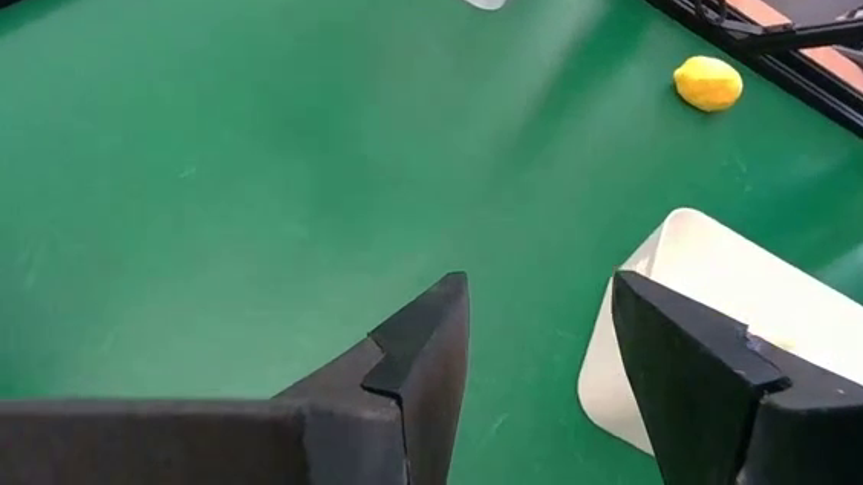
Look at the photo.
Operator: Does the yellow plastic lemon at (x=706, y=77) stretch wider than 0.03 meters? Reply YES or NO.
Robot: YES
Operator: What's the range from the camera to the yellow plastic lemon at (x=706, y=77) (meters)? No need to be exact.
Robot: 0.50
